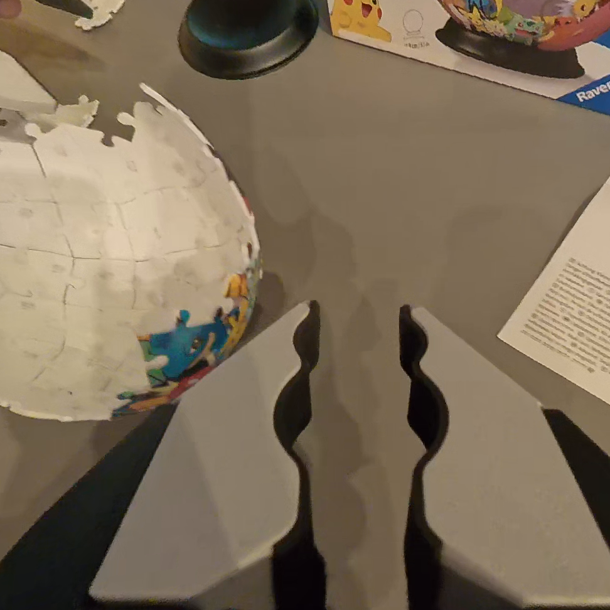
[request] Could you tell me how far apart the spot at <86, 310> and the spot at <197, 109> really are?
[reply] around 158 mm
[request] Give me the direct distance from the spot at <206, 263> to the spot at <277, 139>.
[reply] around 120 mm
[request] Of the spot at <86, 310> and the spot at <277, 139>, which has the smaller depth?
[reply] the spot at <86, 310>
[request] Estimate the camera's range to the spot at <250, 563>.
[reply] around 65 mm
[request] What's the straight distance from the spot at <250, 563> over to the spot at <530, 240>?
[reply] around 224 mm
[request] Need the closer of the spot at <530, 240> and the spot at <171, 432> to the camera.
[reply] the spot at <171, 432>
